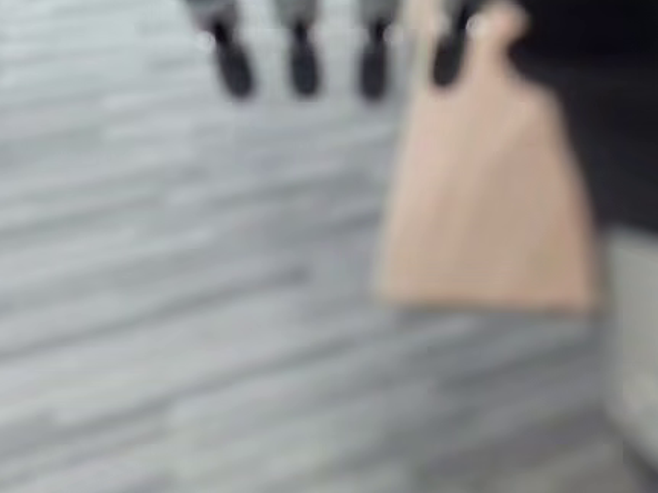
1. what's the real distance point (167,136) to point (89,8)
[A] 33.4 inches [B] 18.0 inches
B
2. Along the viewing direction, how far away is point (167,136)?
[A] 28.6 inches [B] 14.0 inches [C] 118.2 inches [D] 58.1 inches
A
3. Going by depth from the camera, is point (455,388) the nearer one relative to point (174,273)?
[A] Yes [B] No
A
